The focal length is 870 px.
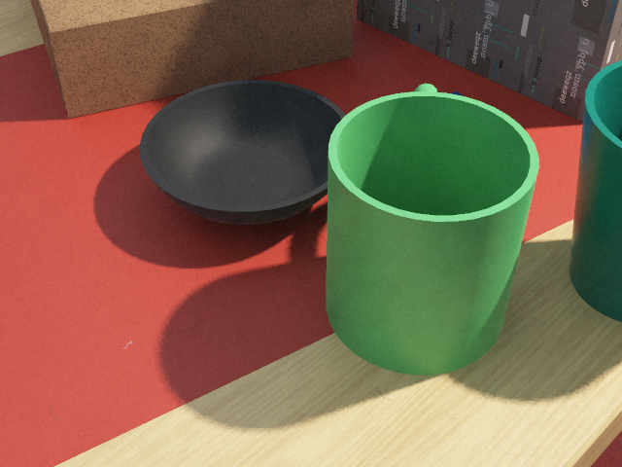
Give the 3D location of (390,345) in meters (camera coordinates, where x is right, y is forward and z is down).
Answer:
(0.030, 0.328, 0.042)

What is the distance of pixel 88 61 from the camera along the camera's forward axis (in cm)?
44.0

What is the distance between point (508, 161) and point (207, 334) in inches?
5.37

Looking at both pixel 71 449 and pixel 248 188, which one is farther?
pixel 248 188

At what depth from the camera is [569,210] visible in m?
0.405

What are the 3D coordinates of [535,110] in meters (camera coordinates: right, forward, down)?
(0.119, 0.463, -0.065)

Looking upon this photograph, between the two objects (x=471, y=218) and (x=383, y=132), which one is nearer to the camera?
(x=471, y=218)

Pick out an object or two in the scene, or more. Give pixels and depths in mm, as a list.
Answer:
- bowl (242, 150): 432 mm
- mug (424, 263): 295 mm

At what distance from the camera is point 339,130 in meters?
0.317

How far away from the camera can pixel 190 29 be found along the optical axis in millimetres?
450

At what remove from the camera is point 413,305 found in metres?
0.310

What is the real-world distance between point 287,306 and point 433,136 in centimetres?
9.2

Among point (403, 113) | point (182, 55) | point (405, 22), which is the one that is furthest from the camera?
point (405, 22)

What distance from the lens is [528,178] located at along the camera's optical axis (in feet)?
0.975

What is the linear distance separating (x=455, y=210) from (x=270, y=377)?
0.342 feet

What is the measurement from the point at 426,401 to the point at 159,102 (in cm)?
23.0

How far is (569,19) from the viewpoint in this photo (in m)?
0.429

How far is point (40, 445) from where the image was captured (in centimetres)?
31.4
